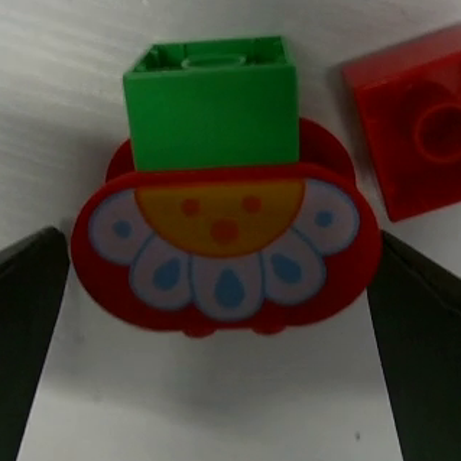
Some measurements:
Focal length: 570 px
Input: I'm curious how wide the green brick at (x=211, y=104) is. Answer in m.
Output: 0.031 m
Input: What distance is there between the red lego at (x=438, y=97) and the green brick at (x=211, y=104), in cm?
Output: 4.6 cm
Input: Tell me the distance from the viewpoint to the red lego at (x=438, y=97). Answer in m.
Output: 0.112 m
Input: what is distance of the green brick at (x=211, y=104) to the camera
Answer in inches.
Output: 4.1 in
